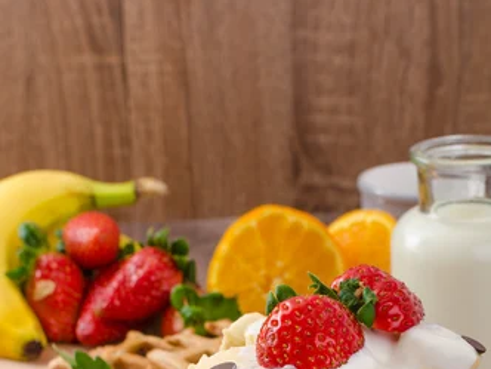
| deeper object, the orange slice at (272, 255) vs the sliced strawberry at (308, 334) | the orange slice |
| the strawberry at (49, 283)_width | 2.9 cm |
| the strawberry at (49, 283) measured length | 6.4 cm |
